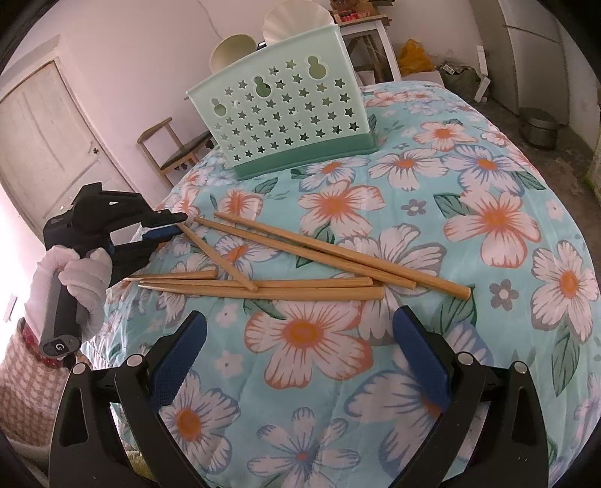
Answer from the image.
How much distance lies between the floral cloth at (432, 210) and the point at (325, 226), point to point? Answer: about 7.7 cm
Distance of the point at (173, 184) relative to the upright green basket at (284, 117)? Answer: about 169.9 cm
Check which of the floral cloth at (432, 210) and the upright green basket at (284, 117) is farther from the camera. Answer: the upright green basket
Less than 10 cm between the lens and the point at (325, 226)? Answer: nope
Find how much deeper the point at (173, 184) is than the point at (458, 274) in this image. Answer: about 147.3 cm
